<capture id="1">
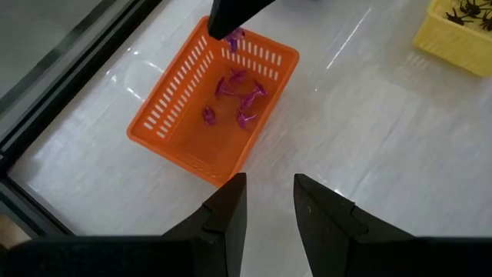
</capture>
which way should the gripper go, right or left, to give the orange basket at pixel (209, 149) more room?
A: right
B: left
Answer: A
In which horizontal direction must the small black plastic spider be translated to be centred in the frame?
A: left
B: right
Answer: A
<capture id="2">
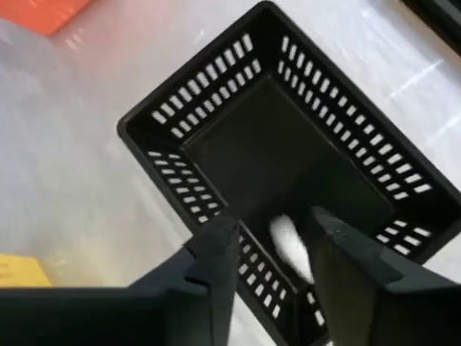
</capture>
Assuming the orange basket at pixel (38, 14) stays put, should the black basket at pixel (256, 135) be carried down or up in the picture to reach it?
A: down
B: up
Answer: B
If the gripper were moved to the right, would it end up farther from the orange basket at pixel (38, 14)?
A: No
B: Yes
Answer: B
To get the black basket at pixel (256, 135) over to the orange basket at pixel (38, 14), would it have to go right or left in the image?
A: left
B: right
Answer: A
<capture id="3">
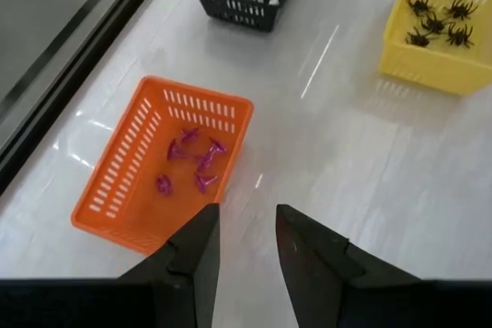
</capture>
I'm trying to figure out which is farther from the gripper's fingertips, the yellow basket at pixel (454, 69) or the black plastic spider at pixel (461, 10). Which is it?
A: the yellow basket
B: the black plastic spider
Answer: B
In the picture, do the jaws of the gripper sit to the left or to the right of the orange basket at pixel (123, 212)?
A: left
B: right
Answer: B
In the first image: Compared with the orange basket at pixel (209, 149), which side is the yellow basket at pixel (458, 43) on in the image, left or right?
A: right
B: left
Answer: A
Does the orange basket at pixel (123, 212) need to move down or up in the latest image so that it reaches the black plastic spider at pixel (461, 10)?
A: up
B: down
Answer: A
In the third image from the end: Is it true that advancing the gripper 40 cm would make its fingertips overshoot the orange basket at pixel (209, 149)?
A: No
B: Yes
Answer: B
